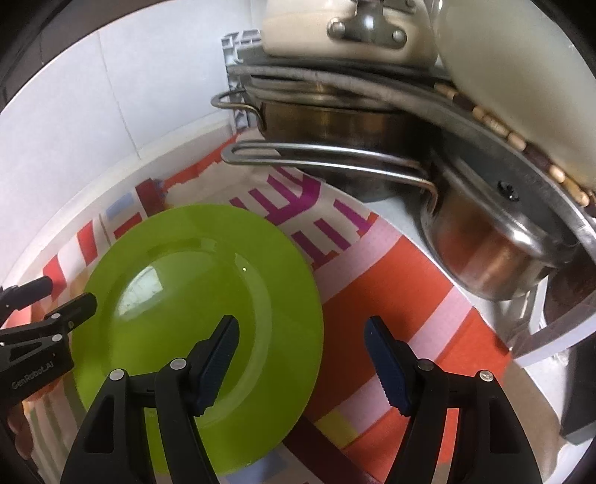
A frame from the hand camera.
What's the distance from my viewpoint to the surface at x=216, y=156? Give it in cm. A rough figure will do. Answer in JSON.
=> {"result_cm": 26}
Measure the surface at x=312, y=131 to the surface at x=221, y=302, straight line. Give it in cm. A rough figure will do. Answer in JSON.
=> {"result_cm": 15}
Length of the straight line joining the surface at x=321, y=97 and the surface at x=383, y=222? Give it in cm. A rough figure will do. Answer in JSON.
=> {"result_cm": 11}
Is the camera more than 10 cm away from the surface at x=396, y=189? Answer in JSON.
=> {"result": true}
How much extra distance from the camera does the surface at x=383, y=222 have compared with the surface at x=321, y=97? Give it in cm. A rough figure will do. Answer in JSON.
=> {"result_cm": 4}
